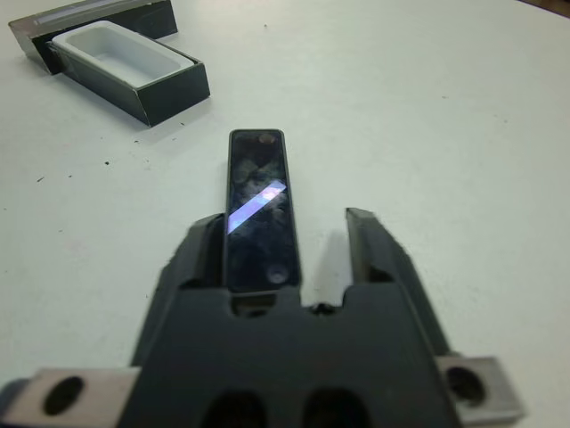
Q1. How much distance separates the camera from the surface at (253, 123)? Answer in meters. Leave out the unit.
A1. 0.164

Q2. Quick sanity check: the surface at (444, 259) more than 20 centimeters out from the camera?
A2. nope

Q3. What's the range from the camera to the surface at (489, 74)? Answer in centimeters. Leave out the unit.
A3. 22.1

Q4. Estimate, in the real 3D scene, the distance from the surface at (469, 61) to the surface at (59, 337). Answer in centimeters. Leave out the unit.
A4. 33.5

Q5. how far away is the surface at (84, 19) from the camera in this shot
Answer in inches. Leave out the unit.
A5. 7.4

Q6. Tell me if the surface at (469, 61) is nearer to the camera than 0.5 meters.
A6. yep

